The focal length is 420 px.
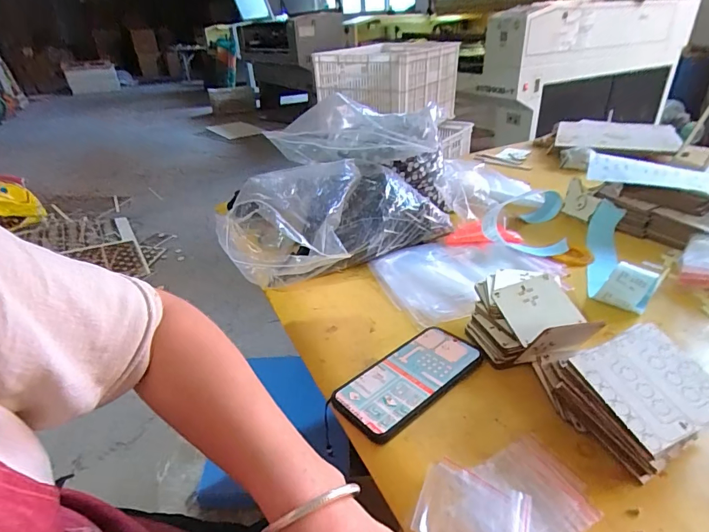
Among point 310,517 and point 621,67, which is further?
point 621,67

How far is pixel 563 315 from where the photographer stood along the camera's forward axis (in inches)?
18.56

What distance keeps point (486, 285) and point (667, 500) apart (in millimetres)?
268

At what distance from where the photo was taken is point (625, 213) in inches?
28.34

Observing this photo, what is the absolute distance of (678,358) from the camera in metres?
0.372

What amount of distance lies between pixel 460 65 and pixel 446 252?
6.820 feet

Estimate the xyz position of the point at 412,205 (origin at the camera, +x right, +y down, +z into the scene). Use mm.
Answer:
(93, -99, 684)

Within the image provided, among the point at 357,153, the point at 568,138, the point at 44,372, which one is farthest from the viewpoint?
the point at 568,138

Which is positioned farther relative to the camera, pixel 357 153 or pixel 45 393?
pixel 357 153

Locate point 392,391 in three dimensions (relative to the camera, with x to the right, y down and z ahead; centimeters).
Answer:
(3.8, 12.6, 42.4)

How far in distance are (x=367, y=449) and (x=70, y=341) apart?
10.03 inches

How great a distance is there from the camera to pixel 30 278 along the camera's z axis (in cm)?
25.4

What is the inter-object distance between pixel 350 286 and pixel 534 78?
213.6cm

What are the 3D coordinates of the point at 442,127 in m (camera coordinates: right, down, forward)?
(0.376, -0.590, 1.793)

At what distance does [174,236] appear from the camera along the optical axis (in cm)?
239.4

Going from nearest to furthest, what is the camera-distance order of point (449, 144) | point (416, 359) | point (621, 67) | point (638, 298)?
1. point (416, 359)
2. point (638, 298)
3. point (449, 144)
4. point (621, 67)

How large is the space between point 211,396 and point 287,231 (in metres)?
0.272

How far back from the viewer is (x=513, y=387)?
1.454 ft

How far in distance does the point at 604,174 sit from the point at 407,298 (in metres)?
0.452

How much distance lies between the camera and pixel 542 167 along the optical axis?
42.88 inches

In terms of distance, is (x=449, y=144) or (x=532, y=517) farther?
(x=449, y=144)

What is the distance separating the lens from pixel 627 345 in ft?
1.241

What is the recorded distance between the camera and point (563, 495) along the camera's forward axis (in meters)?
0.331
